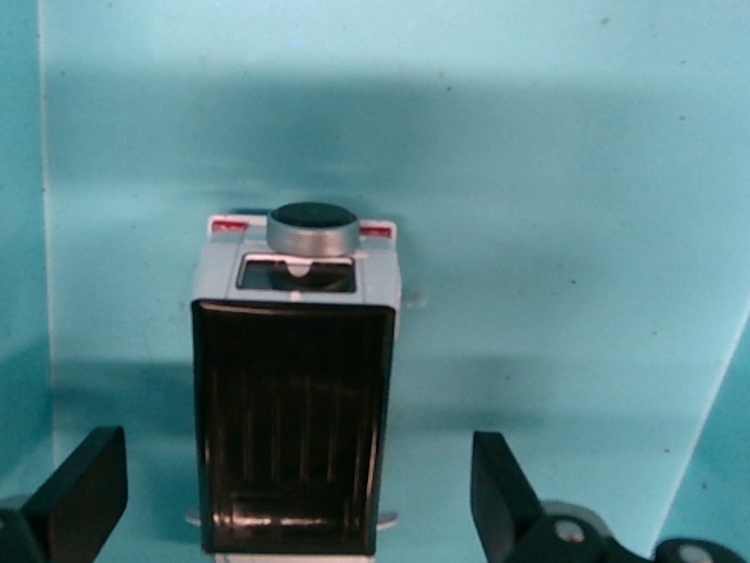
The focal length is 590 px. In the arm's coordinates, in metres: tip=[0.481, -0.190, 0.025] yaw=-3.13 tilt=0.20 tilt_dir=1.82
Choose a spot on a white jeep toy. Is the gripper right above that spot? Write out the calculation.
White jeep toy: at (292, 396)
Going straight down, the gripper lands at: (304, 446)
Error right in the picture ~ -0.002 m
Error up in the picture ~ 0.032 m
Picture right, in the arm's axes = (cos(yaw), sin(yaw)) = (cos(-3.13), sin(-3.13)) = (-1.000, -0.012)
Picture up, in the arm's axes = (-sin(yaw), cos(yaw)) = (0.012, -1.000)
Move = error right * picture right + error up * picture up = -0.002 * (-1.000, -0.012) + 0.032 * (0.012, -1.000) = (0.002, -0.032) m
Target = tip + move = (0.481, -0.190) + (0.002, -0.032) = (0.483, -0.222) m
Distance to move = sqrt(0.002**2 + (-0.032)**2) = 0.032 m
Lined up (within 0.02 m)? 0.032 >= 0.02, so no
